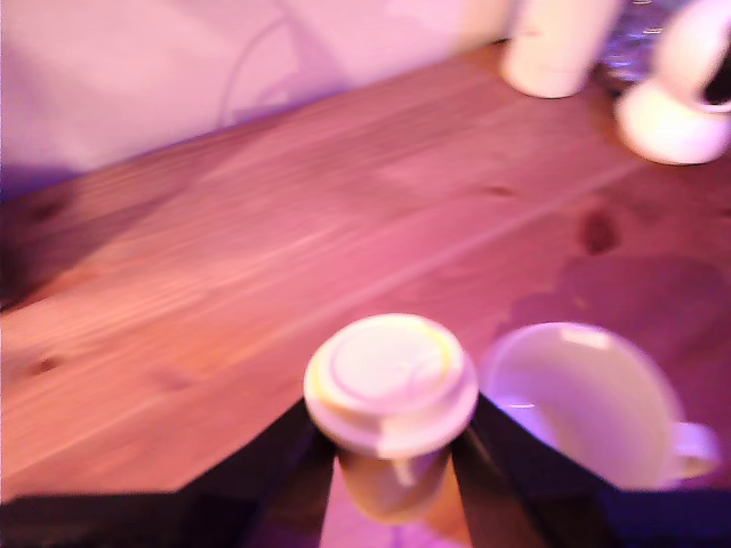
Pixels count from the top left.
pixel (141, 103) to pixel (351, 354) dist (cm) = 33
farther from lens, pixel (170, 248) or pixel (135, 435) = pixel (170, 248)
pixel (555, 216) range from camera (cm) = 38
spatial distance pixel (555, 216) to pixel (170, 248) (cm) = 27
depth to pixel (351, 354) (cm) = 10
